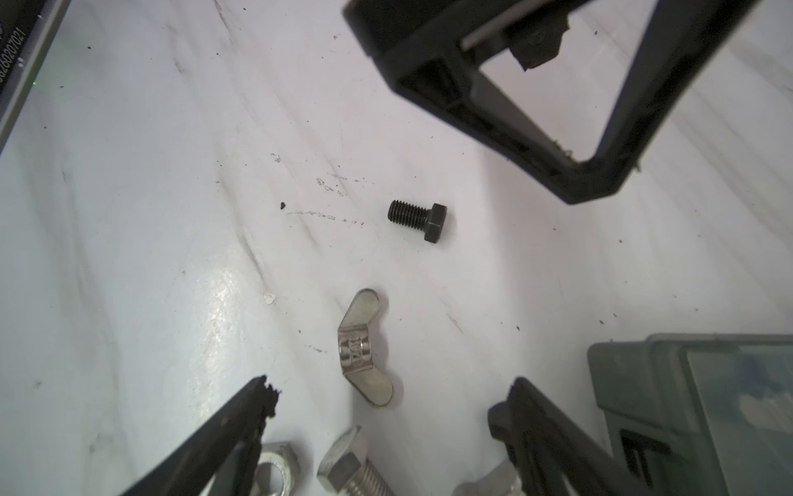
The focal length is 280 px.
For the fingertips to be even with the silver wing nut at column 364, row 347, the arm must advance 4.2 centimetres.
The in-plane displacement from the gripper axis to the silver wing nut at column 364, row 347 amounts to 1.0 centimetres to the left and 2.7 centimetres down.
